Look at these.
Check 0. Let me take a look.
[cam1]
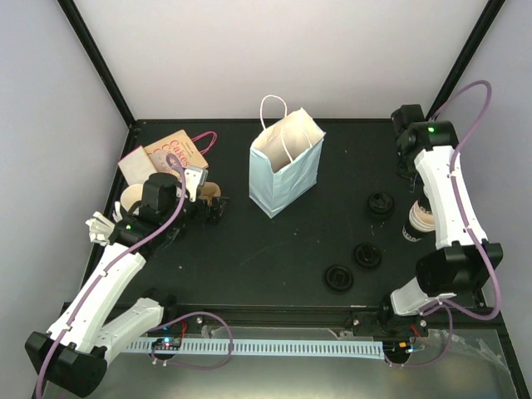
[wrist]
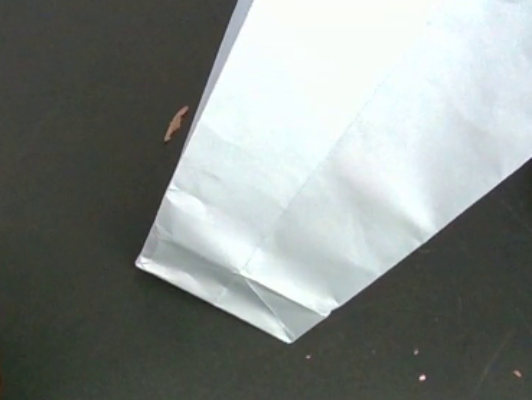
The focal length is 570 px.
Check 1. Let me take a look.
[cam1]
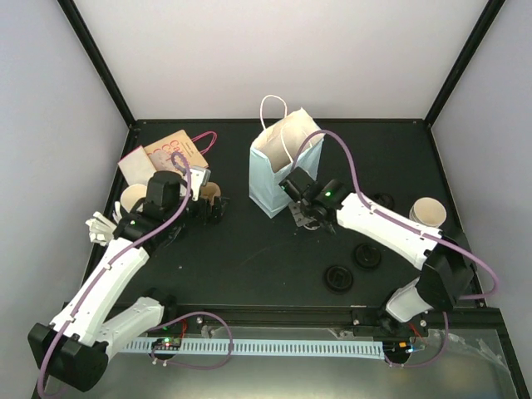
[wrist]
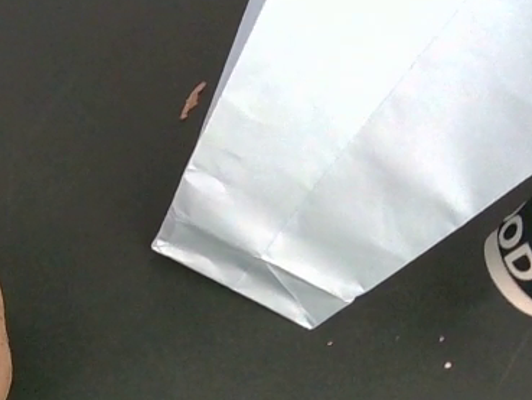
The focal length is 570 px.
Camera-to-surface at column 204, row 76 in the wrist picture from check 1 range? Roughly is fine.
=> about 430 mm
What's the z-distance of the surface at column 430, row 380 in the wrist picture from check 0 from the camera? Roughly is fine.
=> about 374 mm
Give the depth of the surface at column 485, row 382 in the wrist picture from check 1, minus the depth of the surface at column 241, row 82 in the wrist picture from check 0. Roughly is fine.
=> 139 mm
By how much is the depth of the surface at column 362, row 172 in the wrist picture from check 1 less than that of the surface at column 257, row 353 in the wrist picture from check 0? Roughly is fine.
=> 105 mm
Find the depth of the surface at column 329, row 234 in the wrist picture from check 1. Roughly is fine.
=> about 274 mm
